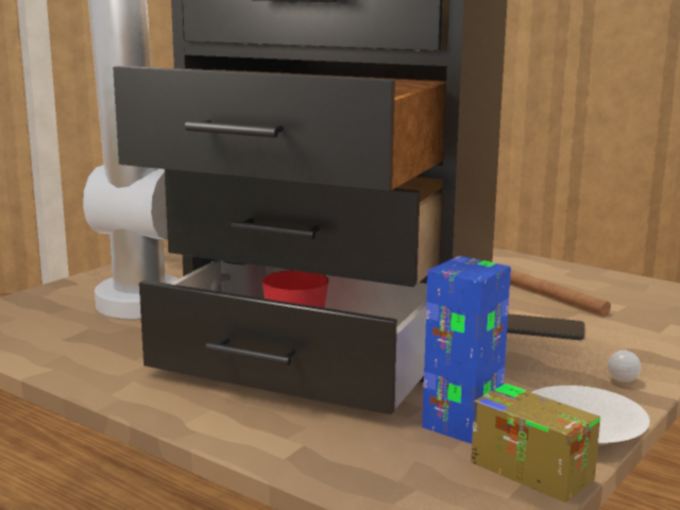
1. So how far away from us is the phone at (545, 326) in this picture?
1: 1.42 meters 2: 2.66 meters
1: 1.42 meters
2. Along the camera's optical axis, how much farther is the point at (615, 503) than the point at (91, 28)?
1: 0.61 meters 2: 0.92 meters 3: 1.37 meters
2: 0.92 meters
3. Which is nearer in depth, the box at (463, 341) or the point at (141, 168)?
1: the box at (463, 341) 2: the point at (141, 168)
1: the box at (463, 341)
4. Are the camera and the point at (304, 141) separated by more than 2 meters?
1: No 2: Yes
1: No
5. I'd like the distance from the camera to the ball at (624, 367).
1: 1.22 meters 2: 0.72 meters
1: 1.22 meters
6. Say which is nearer to the lens: the point at (318, 136) or the point at (506, 376).
1: the point at (506, 376) 2: the point at (318, 136)
2: the point at (318, 136)
7. distance from camera to the point at (324, 429)?
1: 2.20 meters 2: 1.10 meters
2: 1.10 meters
